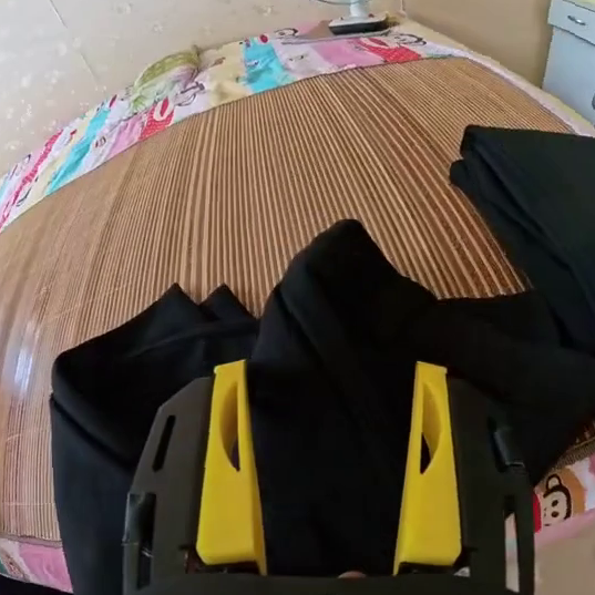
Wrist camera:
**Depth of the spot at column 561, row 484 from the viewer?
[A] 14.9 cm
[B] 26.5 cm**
A

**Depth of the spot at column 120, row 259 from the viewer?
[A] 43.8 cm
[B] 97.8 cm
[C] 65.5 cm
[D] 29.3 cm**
A

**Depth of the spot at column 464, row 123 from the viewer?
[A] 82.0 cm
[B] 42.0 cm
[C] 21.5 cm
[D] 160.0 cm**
B

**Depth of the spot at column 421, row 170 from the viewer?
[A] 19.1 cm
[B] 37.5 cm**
B

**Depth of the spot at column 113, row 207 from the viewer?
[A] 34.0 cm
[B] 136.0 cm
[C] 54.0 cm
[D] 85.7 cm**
C

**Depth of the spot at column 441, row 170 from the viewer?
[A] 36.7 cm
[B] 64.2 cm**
A

